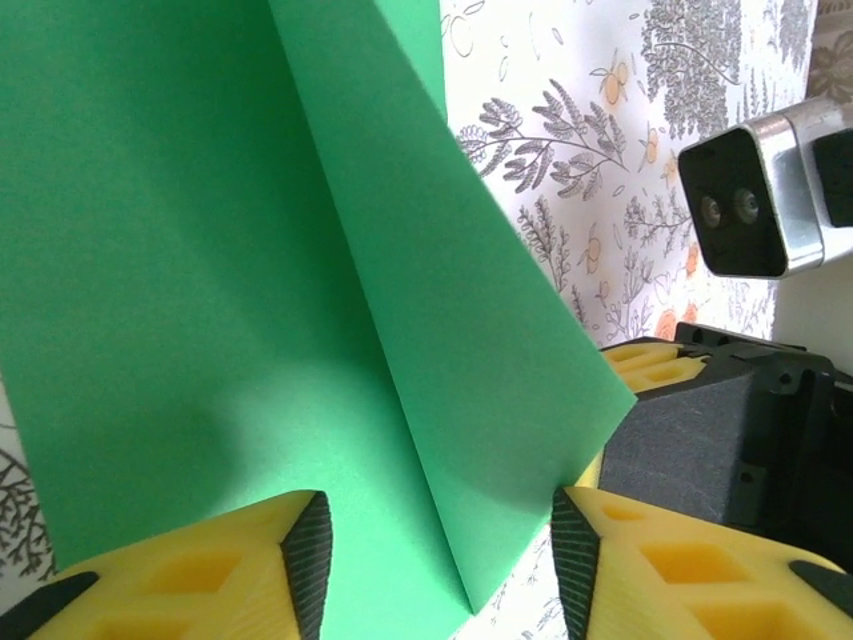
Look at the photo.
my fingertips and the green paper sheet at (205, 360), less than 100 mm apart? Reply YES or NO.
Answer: YES.
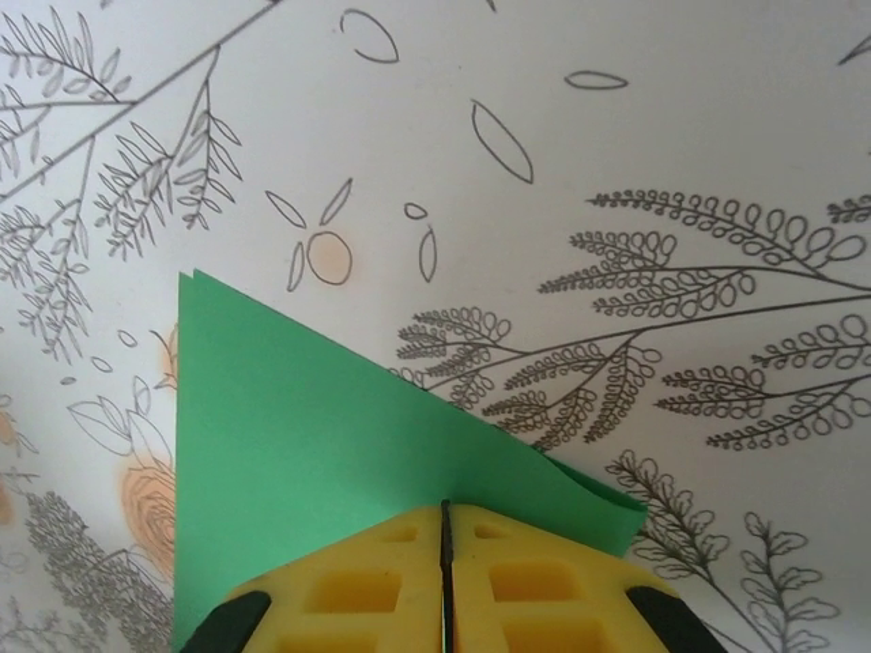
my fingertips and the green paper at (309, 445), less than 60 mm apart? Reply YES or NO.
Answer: YES.
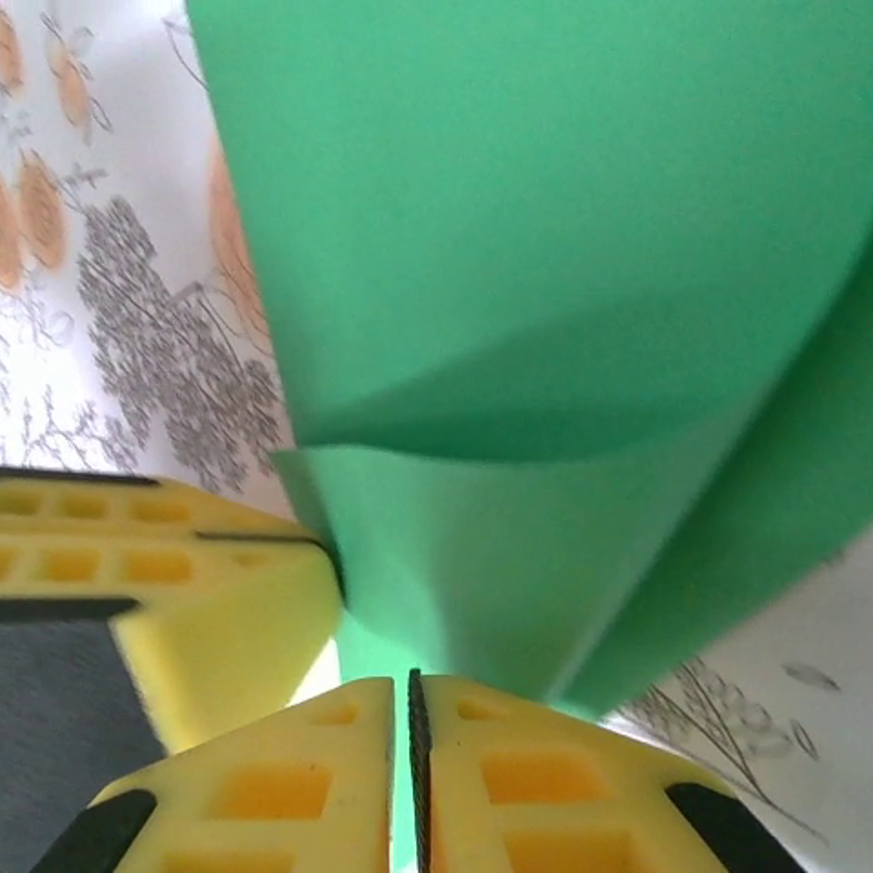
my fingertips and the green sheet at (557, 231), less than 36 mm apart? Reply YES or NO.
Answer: NO.
